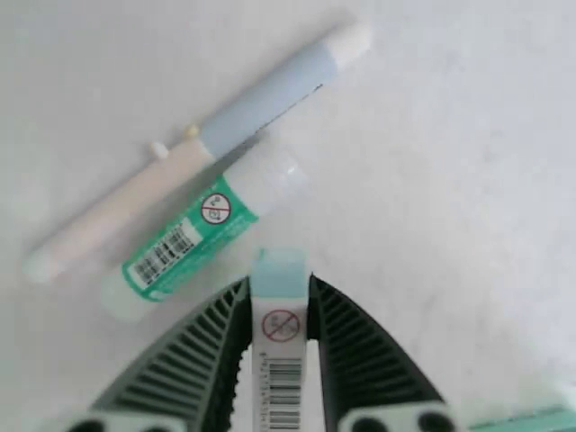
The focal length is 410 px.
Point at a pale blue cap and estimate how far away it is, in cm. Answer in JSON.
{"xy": [279, 277], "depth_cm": 11.7}
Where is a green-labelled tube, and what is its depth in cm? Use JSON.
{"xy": [193, 236], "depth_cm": 13.9}
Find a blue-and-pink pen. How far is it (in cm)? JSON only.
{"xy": [256, 103], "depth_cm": 13.9}
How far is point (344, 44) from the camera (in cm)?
13.8
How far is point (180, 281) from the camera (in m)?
0.145
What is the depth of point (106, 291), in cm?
14.8
